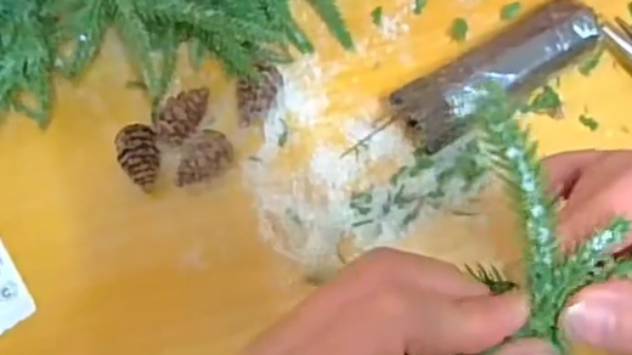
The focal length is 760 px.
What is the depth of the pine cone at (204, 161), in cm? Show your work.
Endpoints: (204, 129), (204, 181)
Actual span ≈ 2.8 cm
Apparent span = 181 - 129 = 52 px
Depth = focal length · actual span / apparent span = 760 · 2.8 / 52 = 40.9 cm
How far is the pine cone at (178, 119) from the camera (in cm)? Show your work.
Endpoints: (156, 133), (209, 91)
Actual span ≈ 3.7 cm
Apparent span = √((209 - 156)² + (133 - 91)²) = 68 px
Depth = focal length · actual span / apparent span = 760 · 3.7 / 68 = 41.4 cm
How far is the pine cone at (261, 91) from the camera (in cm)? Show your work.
Endpoints: (259, 65), (259, 122)
Actual span ≈ 3.1 cm
Apparent span = 122 - 65 = 57 px
Depth = focal length · actual span / apparent span = 760 · 3.1 / 57 = 41.3 cm
